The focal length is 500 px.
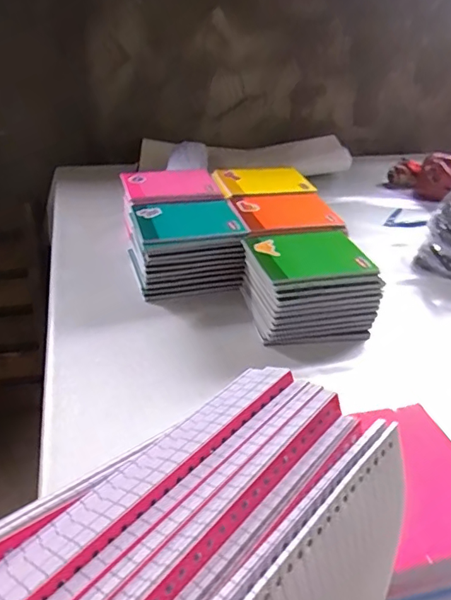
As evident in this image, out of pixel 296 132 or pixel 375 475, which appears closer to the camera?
pixel 375 475

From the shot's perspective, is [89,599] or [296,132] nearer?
[89,599]

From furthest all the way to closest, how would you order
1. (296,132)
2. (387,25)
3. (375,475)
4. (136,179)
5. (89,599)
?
(296,132) > (387,25) > (136,179) > (375,475) > (89,599)

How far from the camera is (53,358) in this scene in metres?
0.786

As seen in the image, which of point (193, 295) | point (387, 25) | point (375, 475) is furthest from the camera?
point (387, 25)

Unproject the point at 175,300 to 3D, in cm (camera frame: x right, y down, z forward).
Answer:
(-9.7, 0.1, 95.0)

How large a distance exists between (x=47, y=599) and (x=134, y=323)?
740mm

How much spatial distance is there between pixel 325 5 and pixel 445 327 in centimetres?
99.4

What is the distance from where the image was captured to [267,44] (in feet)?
4.824

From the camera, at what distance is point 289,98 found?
161.5 cm

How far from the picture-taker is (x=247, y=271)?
3.078 ft

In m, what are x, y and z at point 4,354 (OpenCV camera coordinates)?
(-0.728, 0.180, 1.602)

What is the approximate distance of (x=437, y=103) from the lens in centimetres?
171.2

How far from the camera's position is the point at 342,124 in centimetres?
165.3

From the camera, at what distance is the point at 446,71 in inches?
63.66

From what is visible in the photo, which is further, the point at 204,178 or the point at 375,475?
the point at 204,178

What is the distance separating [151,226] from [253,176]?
322 millimetres

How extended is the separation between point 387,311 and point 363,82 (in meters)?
0.959

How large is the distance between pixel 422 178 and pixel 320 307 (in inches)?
29.09

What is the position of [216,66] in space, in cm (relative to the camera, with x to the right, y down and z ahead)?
(-2.7, -68.3, 146.5)

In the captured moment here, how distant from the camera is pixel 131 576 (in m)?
0.155

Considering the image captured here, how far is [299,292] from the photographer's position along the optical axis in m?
0.817

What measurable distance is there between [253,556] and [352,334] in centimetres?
74.8
